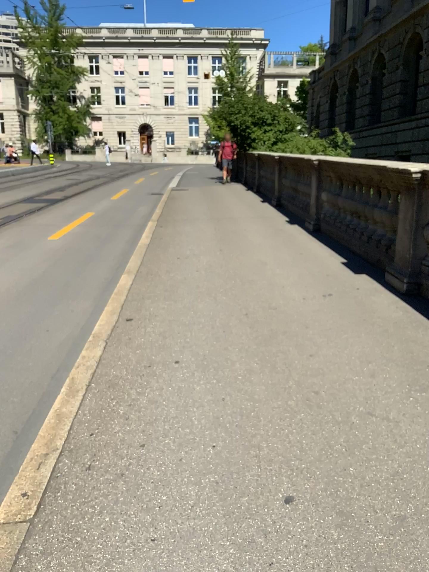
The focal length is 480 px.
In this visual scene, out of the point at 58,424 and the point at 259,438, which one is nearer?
the point at 259,438

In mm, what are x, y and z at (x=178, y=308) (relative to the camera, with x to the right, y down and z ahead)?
(-307, 201, 4020)

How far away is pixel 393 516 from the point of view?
177 centimetres

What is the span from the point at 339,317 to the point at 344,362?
813 mm

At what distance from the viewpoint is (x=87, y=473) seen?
205 cm

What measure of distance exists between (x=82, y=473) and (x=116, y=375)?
2.94 ft

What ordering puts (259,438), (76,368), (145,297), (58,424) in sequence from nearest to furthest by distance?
(259,438) → (58,424) → (76,368) → (145,297)

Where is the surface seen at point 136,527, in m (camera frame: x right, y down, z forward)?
(-0.29, 0.89, 1.75)

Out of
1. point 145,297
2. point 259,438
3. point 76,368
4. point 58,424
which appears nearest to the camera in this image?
point 259,438

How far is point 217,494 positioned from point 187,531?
22 cm

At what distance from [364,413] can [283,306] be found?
1.70 metres

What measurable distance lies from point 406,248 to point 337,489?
298 centimetres

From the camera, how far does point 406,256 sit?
434 centimetres

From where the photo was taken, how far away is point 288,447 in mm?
2191

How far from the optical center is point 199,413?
249 cm

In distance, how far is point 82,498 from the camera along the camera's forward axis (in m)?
1.91

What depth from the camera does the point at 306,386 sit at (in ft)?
8.92

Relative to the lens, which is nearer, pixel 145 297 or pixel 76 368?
pixel 76 368

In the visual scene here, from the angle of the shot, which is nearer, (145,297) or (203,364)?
(203,364)

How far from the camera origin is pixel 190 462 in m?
2.11

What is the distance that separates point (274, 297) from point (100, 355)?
1.71 metres

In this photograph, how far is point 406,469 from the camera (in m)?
2.01

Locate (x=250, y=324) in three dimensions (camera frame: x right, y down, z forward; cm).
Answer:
(27, 30, 367)
